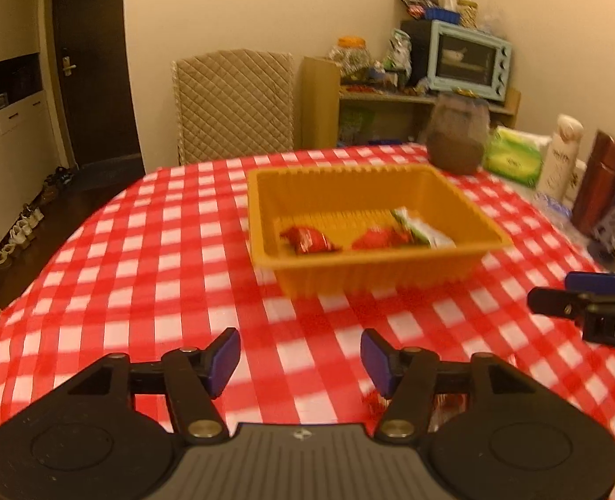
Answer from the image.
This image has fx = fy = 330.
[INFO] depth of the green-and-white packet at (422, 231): 0.392m
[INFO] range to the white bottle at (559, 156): 0.483m
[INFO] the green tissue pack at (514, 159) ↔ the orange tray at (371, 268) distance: 0.553m
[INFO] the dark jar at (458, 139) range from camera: 0.565m
